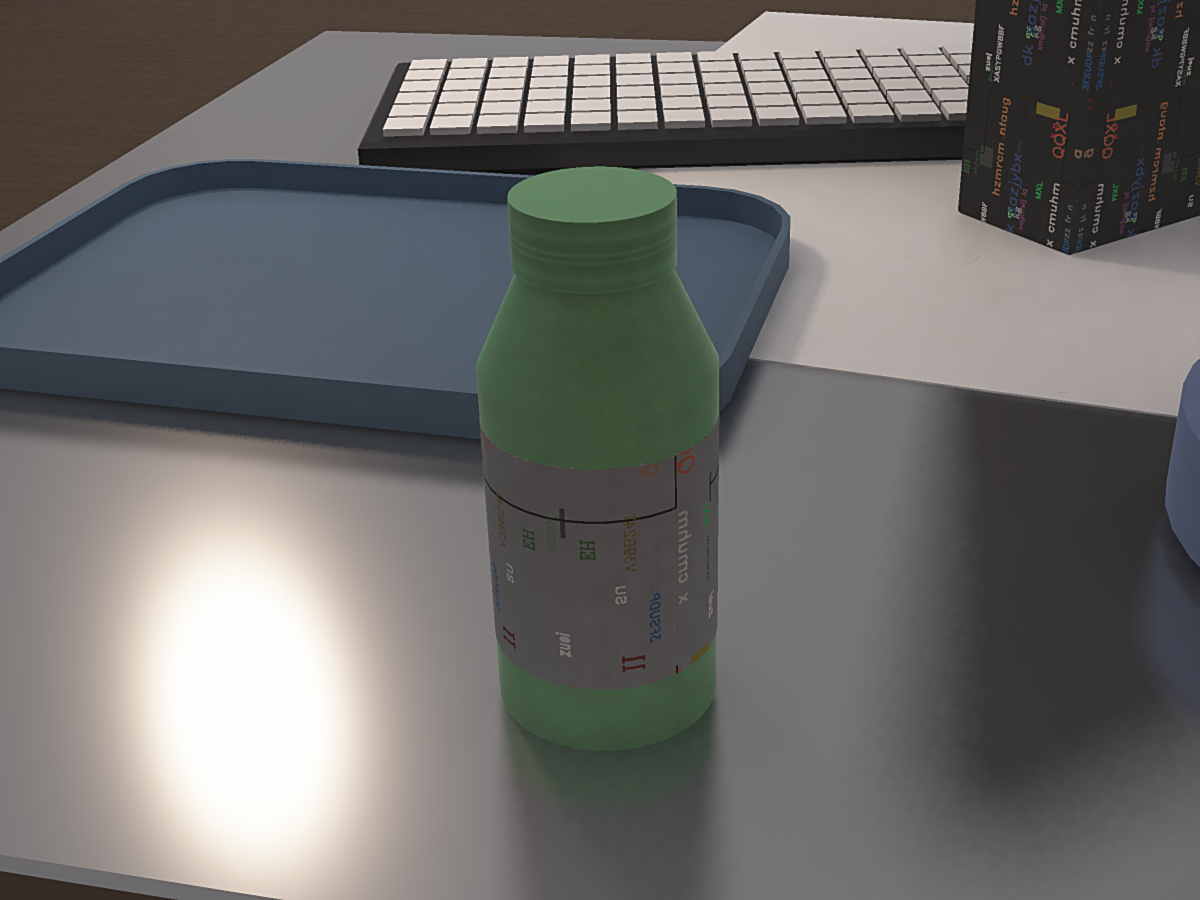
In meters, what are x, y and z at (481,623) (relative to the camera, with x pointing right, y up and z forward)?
(-0.026, -0.039, 0.342)

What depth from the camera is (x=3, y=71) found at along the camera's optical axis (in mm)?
3884

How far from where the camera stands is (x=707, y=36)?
399.3cm

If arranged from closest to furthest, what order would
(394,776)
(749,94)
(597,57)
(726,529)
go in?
(394,776) < (726,529) < (749,94) < (597,57)

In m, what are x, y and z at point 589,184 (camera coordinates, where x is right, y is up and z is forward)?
(-0.002, 0.048, 0.276)

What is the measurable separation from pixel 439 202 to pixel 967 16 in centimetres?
382.7

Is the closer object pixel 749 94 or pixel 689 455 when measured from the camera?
pixel 689 455

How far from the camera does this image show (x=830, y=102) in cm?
63.5

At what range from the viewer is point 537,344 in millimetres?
269

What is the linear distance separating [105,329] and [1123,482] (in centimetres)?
30.8

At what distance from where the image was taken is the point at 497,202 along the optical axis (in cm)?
57.8

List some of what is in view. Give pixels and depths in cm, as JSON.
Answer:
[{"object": "bottle", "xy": [601, 466], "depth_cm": 27.2}]

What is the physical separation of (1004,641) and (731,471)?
94mm

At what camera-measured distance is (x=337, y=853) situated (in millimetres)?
279

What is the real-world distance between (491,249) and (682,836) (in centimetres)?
29.7

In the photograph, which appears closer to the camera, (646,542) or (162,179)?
(646,542)

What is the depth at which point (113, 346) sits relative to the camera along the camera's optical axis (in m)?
0.472

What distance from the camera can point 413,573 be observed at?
14.21 inches
